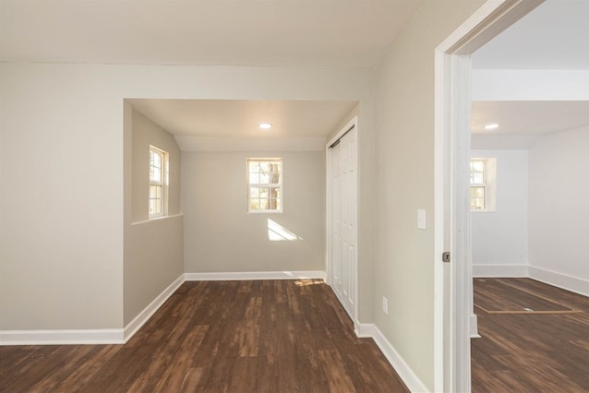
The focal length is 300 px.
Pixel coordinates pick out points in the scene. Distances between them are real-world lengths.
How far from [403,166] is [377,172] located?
56 cm

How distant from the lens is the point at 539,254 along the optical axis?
4.75m

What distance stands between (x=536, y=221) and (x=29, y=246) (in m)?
6.63

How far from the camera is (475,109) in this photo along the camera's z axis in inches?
131

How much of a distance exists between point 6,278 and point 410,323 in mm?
3394

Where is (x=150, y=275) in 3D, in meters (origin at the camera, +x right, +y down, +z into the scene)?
(-1.61, 0.88, 3.30)

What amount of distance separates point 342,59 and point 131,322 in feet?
10.2

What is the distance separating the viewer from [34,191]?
2.62 metres

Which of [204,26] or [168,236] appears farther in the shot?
[168,236]

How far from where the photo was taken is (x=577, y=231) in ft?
13.8

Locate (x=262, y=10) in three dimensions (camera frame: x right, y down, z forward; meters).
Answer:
(-0.21, -1.21, 1.93)

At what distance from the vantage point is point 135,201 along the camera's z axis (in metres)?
3.07

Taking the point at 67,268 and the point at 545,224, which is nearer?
the point at 67,268

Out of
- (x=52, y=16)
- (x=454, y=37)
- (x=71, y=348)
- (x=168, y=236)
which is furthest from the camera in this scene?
(x=168, y=236)

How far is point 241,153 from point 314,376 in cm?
338

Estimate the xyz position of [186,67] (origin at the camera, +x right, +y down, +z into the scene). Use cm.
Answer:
(-99, -118, 272)

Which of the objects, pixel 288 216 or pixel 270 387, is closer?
pixel 270 387

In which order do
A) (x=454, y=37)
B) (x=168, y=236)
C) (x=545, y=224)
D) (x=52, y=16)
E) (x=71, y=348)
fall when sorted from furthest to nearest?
(x=545, y=224), (x=168, y=236), (x=71, y=348), (x=52, y=16), (x=454, y=37)

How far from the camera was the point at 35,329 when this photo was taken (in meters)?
2.64

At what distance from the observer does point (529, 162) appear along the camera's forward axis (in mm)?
4925

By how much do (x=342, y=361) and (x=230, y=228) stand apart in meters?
2.84

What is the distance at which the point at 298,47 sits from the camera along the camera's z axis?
2.41 m

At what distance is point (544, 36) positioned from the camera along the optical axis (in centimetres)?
224
